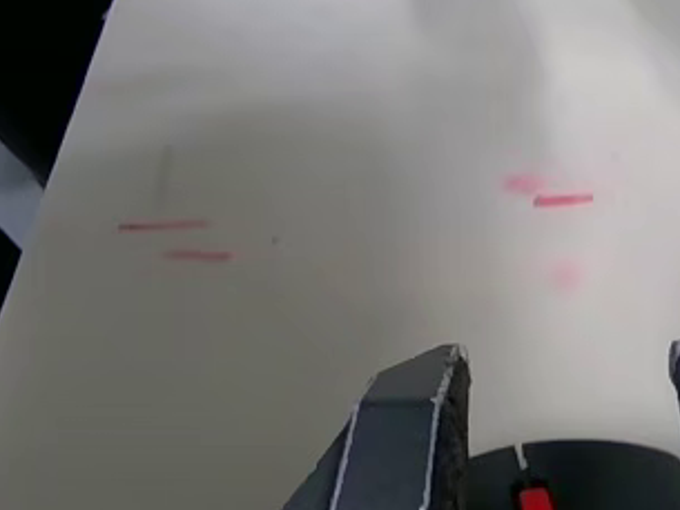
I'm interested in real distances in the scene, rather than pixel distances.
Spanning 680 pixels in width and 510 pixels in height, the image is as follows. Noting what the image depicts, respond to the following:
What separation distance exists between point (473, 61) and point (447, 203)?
5.1 centimetres

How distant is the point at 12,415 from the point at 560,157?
13.7cm

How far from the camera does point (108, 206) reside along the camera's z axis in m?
0.23

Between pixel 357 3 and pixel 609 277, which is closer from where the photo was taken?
pixel 609 277

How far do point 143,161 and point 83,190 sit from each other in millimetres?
17

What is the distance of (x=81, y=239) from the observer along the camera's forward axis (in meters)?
0.23

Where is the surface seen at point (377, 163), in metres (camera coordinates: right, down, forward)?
(0.010, -0.023, 0.221)

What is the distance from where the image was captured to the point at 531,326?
0.594 feet

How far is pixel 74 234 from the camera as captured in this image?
0.749 ft

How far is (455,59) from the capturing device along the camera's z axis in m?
0.24

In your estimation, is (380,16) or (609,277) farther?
(380,16)

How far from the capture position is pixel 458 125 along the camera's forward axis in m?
0.22

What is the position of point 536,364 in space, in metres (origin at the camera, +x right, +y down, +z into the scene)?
(0.040, 0.022, 0.175)

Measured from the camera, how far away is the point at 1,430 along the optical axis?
0.20m

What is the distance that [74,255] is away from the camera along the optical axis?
0.734ft

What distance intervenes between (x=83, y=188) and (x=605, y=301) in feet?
0.45

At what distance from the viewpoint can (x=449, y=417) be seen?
0.07m

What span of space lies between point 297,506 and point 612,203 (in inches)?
5.86

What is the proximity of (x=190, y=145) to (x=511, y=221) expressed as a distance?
89 millimetres

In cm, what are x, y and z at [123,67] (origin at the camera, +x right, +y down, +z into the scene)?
(-6.1, -5.3, 26.6)
